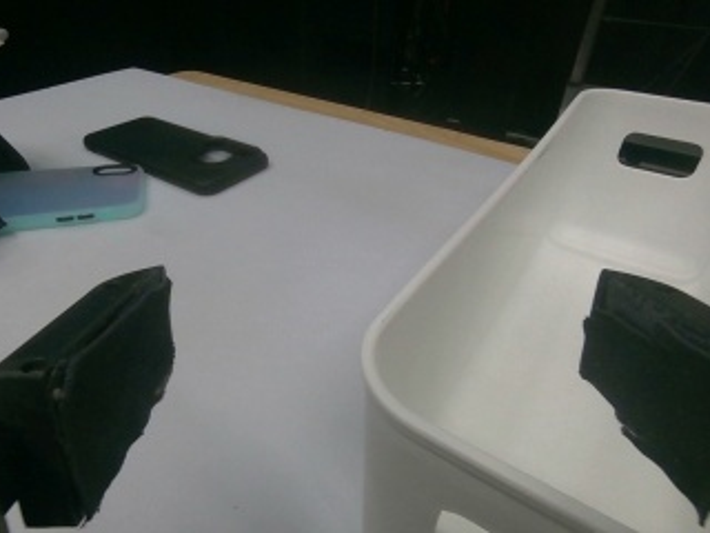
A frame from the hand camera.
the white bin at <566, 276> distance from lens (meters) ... 0.292
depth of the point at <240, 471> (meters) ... 0.181
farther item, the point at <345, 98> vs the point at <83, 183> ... point at <345, 98>
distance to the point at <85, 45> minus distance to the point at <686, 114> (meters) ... 0.885
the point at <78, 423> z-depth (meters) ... 0.061
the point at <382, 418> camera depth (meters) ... 0.097
